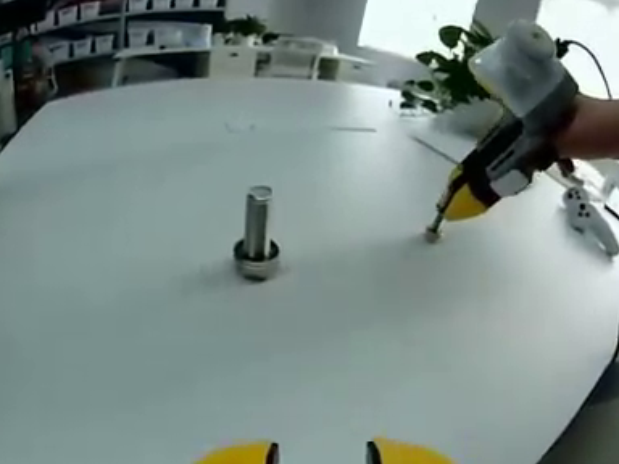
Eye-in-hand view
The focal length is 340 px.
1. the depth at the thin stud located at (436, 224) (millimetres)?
350
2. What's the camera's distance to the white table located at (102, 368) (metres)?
0.17
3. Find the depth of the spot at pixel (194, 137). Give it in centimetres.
51
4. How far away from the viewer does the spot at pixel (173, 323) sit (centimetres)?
21
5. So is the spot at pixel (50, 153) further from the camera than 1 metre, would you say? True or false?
false
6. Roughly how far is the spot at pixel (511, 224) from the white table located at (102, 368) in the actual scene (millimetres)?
514
